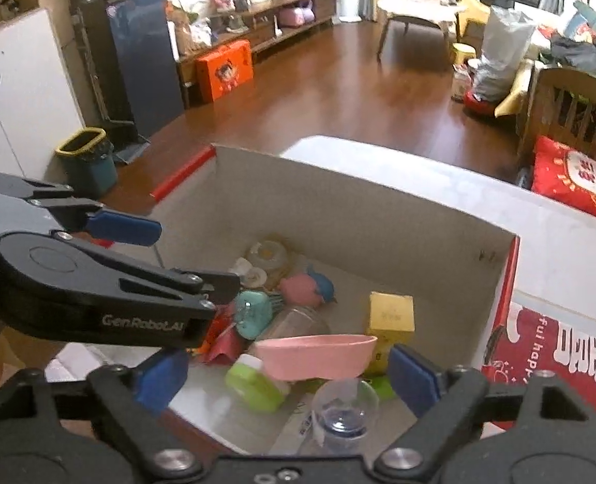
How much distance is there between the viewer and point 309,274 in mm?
335

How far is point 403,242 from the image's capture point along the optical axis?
0.311 metres

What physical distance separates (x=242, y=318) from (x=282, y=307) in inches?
1.51

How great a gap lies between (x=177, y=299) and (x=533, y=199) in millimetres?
480

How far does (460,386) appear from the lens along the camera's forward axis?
8.4cm

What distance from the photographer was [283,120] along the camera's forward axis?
2193mm

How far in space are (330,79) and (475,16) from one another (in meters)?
2.193

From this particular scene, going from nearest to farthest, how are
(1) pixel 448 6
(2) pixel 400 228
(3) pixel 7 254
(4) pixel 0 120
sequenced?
(3) pixel 7 254
(2) pixel 400 228
(4) pixel 0 120
(1) pixel 448 6

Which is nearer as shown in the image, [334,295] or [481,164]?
[334,295]

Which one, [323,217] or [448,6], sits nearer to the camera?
[323,217]

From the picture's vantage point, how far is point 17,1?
1.241 meters

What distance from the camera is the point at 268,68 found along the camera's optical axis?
286.2 cm

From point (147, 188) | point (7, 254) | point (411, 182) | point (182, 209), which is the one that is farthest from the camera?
point (147, 188)

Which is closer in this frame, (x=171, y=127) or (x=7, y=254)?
(x=7, y=254)

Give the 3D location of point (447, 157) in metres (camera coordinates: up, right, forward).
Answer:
(0.442, 0.776, 1.874)

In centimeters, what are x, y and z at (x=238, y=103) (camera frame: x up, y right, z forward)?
(91.3, -38.4, 239.9)

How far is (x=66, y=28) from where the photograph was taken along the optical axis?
1.621 m

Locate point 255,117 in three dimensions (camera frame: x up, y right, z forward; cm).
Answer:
(75.8, -25.2, 224.4)

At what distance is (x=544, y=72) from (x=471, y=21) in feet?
11.675

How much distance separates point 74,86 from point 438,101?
2.271 m

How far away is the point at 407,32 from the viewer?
3.609 m

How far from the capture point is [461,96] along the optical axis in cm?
233.6

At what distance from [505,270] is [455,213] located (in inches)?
2.24
